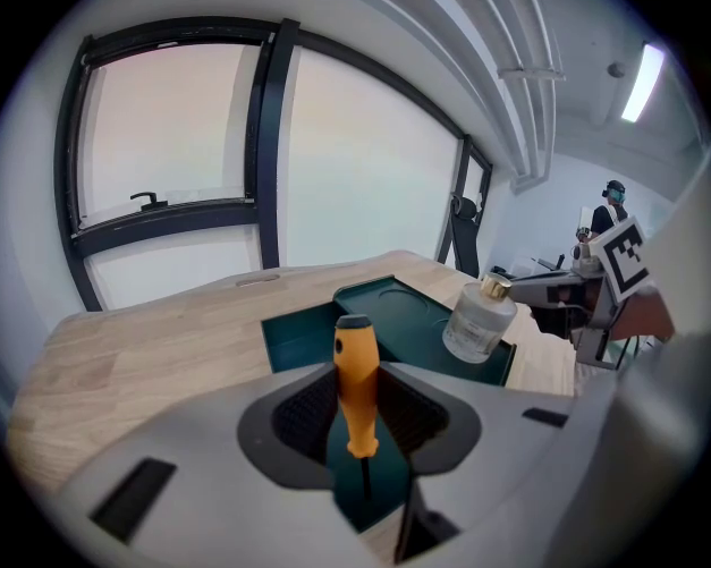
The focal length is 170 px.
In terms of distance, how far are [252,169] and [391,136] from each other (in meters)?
0.825

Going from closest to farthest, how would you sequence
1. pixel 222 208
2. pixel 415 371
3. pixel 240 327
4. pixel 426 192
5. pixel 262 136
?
1. pixel 415 371
2. pixel 240 327
3. pixel 262 136
4. pixel 222 208
5. pixel 426 192

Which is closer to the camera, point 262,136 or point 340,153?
point 262,136

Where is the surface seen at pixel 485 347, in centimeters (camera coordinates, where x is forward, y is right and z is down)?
(14.4, 13.1, 6.4)

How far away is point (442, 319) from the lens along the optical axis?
219 mm

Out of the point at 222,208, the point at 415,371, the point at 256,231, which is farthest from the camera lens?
the point at 256,231

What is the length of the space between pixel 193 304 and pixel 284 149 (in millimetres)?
681

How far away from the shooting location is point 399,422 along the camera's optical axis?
8.2 centimetres

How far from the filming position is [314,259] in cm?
90.4

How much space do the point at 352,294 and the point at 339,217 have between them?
72.9cm

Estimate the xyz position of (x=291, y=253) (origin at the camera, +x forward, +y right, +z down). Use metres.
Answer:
(0.813, -0.315, -0.152)

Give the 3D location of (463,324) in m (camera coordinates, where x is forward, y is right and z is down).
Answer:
(0.152, 0.107, 0.041)

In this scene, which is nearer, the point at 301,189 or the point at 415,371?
the point at 415,371

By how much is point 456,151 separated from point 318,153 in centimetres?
141.1

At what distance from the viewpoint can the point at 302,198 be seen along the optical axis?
0.724 meters

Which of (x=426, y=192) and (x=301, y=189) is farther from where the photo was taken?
(x=426, y=192)

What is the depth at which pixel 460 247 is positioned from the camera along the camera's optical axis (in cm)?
90.1

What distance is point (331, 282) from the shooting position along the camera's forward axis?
17.26 inches

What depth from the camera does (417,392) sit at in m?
0.071

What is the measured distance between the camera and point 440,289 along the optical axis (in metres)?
0.472

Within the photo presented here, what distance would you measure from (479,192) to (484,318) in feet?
8.654

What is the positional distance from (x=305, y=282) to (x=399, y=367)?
0.364 m

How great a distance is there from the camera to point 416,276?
53.9 centimetres
